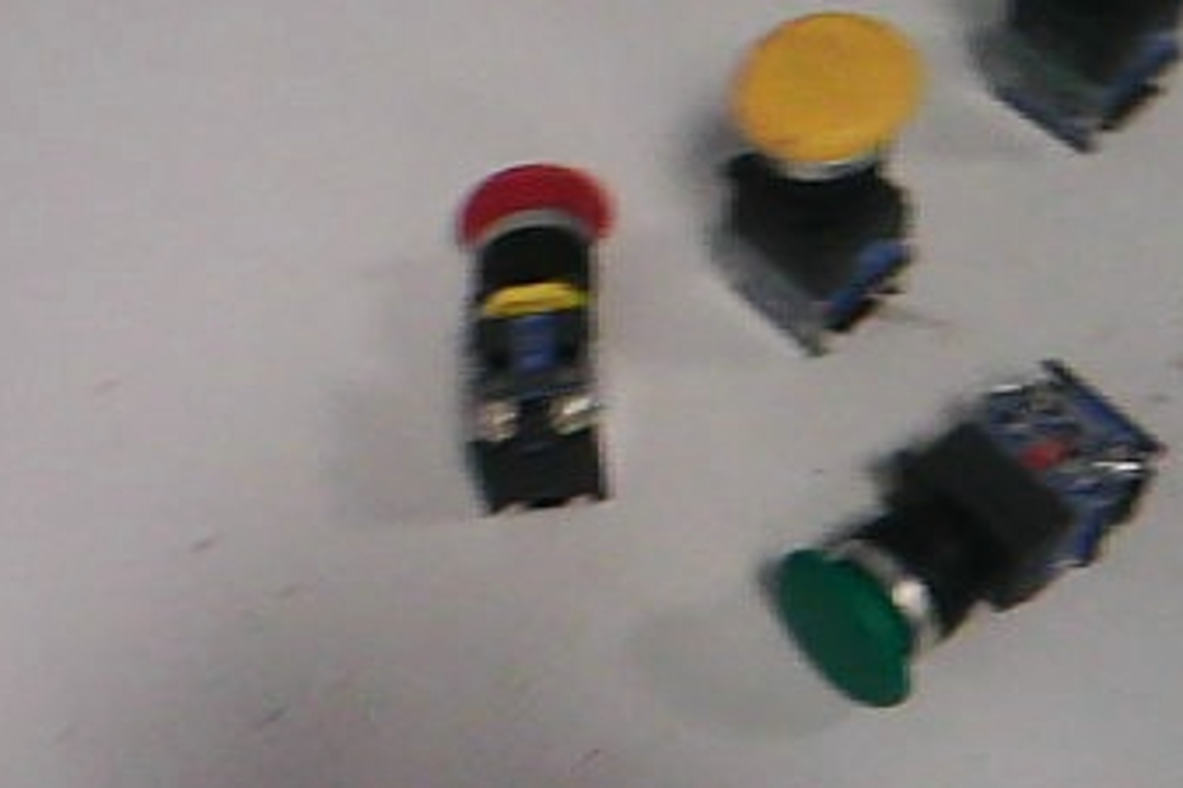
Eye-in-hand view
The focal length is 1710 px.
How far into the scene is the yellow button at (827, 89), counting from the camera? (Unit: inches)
14.3 in
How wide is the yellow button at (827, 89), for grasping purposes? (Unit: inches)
1.6 in
